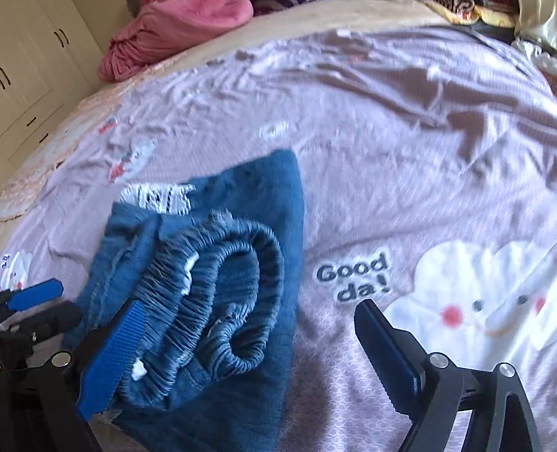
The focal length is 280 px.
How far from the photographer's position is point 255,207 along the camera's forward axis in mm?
192

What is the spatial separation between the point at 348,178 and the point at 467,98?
0.608 feet

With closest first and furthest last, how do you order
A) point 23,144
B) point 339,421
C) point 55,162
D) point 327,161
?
point 339,421 → point 327,161 → point 55,162 → point 23,144

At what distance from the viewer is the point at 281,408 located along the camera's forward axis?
0.119 meters

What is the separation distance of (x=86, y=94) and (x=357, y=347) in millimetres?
3050

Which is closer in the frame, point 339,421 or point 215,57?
point 339,421

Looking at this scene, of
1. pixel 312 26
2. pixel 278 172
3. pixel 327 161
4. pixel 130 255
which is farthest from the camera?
pixel 312 26

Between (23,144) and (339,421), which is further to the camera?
(23,144)

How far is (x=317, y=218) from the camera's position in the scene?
0.630ft

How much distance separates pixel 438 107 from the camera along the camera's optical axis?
247 millimetres

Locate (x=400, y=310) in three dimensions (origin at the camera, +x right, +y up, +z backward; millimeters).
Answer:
(69, -47, -139)

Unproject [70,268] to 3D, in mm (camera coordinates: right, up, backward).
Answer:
(-230, -49, -242)

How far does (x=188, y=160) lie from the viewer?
0.309 metres

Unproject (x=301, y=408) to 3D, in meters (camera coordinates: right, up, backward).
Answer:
(0.014, -0.093, -0.119)

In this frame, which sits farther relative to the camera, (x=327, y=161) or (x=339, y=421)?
(x=327, y=161)

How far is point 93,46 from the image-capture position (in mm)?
1973

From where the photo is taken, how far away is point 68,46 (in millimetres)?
1684

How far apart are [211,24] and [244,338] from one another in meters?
1.342

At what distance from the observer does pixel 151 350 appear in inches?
4.56

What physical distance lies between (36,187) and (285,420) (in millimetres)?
778

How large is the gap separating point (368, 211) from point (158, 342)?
15.2 cm

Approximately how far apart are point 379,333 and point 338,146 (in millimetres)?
199

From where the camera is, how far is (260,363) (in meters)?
0.129
